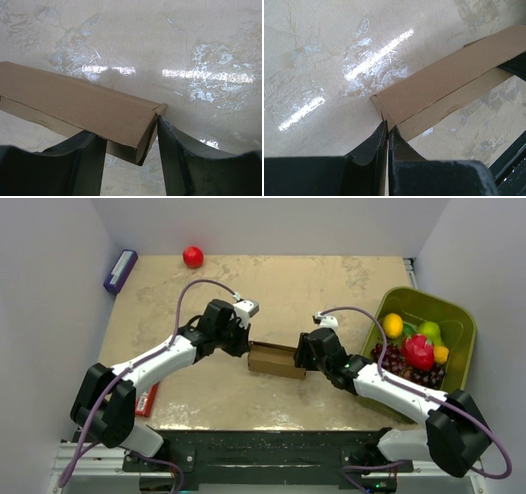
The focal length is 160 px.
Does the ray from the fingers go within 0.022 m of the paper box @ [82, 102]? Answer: nope
